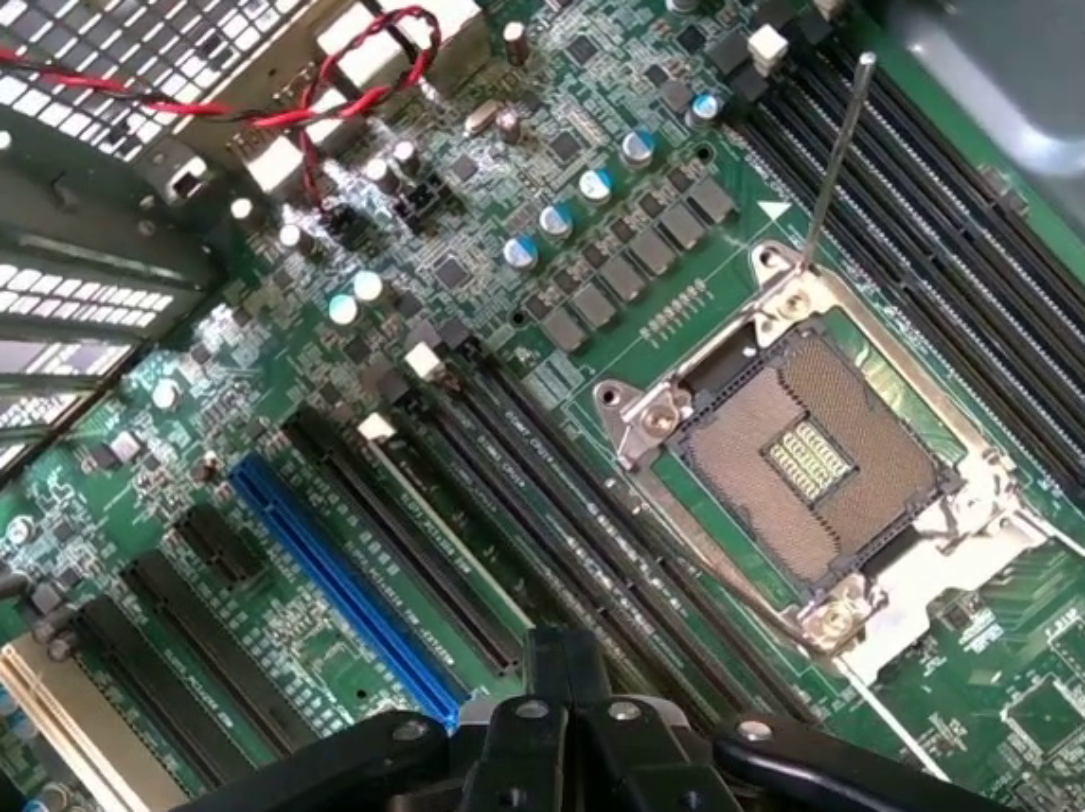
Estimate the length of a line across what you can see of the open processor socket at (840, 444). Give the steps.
True size ≈ 7.8 cm
Edges: (704, 565), (925, 369)
Apparent size = sqrt((925 - 704)^2 + (565 - 369)^2) = 295 px
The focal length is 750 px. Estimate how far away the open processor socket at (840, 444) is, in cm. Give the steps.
Distance = focal length * true size / apparent size = 750 * 7.8 / 295 = 19.8 cm
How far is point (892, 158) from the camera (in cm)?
19.3
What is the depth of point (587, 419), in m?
0.203
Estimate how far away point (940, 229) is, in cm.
19.2
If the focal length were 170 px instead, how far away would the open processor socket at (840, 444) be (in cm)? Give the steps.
Distance = focal length * true size / apparent size = 170 * 7.8 / 295 = 4.5 cm
